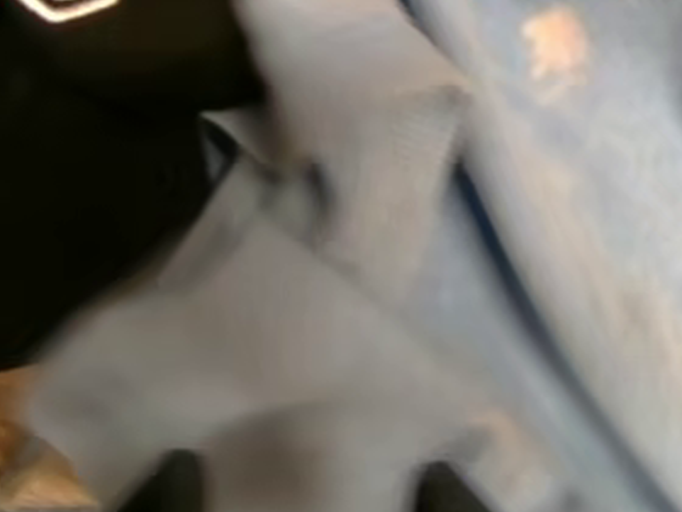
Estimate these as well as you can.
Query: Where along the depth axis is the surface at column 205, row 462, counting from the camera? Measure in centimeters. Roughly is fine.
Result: Around 14 cm
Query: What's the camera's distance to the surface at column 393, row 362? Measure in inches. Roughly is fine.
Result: Around 6 in
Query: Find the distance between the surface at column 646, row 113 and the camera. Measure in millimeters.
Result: Around 169 mm
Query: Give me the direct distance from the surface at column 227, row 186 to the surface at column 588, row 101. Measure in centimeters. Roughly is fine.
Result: Around 8 cm
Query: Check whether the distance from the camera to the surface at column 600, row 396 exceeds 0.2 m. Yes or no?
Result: No
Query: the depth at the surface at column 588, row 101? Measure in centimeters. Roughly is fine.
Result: Around 17 cm
